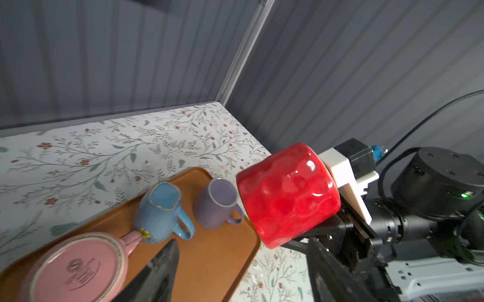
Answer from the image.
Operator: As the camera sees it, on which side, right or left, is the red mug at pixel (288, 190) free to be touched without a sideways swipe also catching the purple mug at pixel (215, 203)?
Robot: right
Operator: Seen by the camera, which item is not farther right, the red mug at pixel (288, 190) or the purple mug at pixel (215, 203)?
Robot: the purple mug
